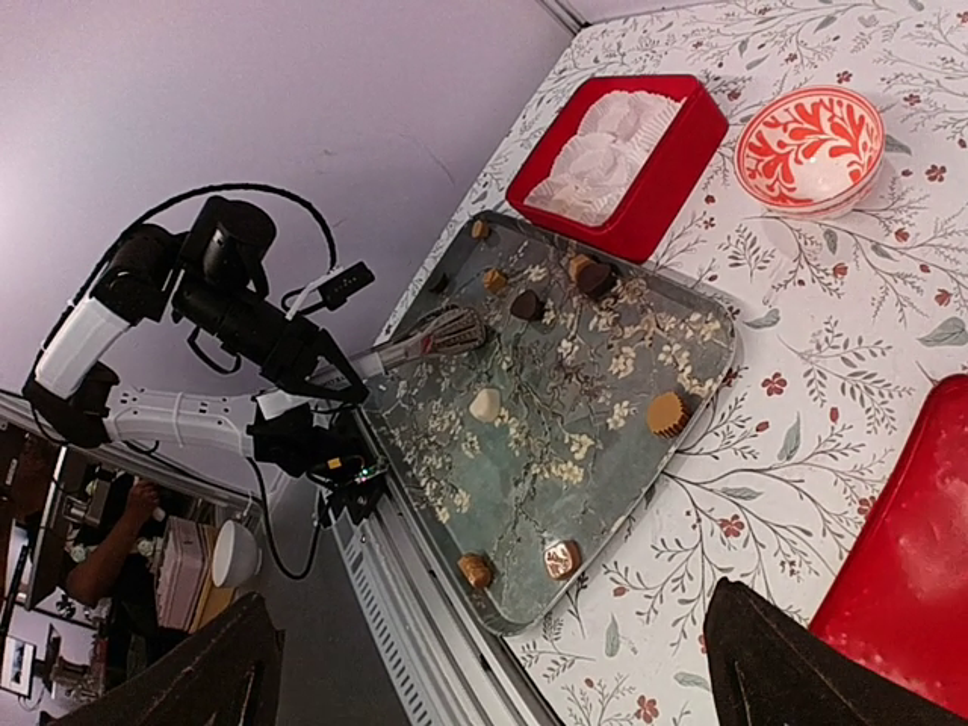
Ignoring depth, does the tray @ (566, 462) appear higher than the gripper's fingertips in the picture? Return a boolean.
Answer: true
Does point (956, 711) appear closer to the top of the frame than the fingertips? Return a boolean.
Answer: false
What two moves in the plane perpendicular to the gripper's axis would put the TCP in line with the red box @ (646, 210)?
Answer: 0.134 m to the right, 0.028 m up
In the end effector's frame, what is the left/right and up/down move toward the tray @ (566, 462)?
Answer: 0.063 m to the right, 0.157 m down
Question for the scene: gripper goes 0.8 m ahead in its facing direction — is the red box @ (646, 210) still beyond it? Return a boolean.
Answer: false
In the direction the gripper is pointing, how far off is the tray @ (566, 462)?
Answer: 0.268 m
